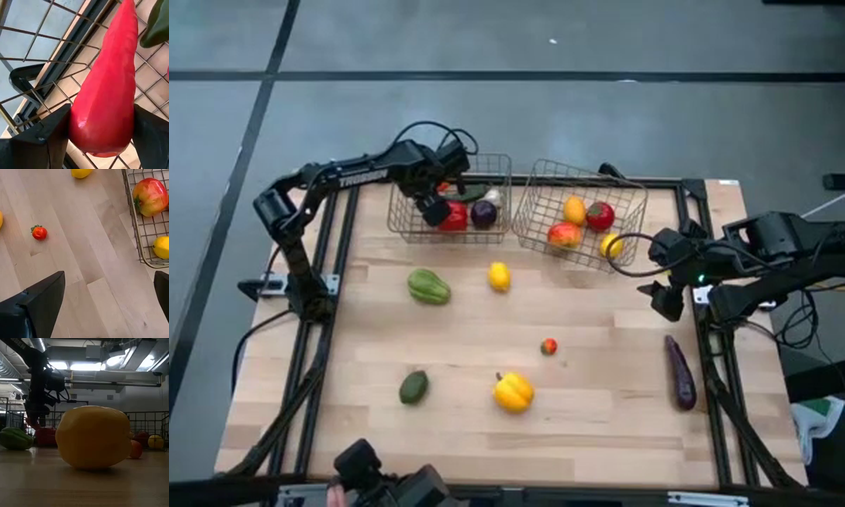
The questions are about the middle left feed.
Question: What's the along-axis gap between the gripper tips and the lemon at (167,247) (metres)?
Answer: 0.210 m

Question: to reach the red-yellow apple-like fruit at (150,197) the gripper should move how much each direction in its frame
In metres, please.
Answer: right: 0.101 m, up: 0.053 m, forward: 0.242 m

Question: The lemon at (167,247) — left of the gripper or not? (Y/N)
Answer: N

